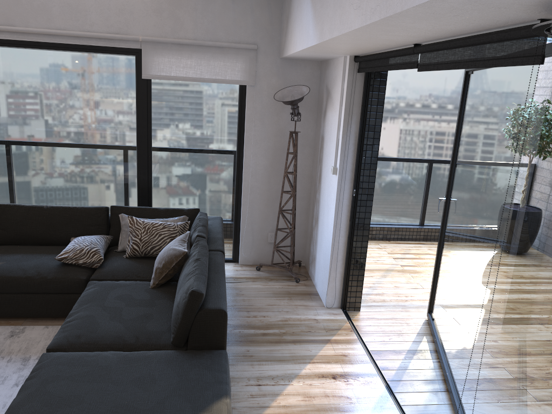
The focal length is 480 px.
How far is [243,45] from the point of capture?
4.34 metres

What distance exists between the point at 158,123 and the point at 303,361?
2.63 metres

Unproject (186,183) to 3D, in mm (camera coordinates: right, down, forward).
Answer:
(-888, -310, 4731)

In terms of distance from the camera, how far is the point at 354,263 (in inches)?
158

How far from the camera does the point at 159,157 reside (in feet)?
15.2

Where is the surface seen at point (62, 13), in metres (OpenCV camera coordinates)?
(-1.85, -1.73, 4.13)

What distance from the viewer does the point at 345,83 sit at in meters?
3.64

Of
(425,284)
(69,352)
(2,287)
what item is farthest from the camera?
(425,284)

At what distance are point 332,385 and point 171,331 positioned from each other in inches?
42.3

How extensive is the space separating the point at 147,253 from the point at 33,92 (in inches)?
74.9

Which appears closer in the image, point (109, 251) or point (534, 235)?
point (534, 235)

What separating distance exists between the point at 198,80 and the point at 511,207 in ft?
10.0

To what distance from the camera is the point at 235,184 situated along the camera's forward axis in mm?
4793

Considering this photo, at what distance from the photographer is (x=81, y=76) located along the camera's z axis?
4360 millimetres

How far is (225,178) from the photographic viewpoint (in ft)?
15.6

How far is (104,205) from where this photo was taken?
15.4ft

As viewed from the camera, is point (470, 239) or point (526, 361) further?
point (470, 239)

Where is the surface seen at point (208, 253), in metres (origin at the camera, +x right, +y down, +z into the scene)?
(-0.49, 0.28, 3.52)

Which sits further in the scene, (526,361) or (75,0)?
(75,0)

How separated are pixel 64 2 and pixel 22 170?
5.13 feet

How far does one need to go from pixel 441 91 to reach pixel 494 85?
38.9 meters

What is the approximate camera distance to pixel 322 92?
14.5 feet

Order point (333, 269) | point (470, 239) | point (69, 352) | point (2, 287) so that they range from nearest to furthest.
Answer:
point (69, 352)
point (470, 239)
point (2, 287)
point (333, 269)
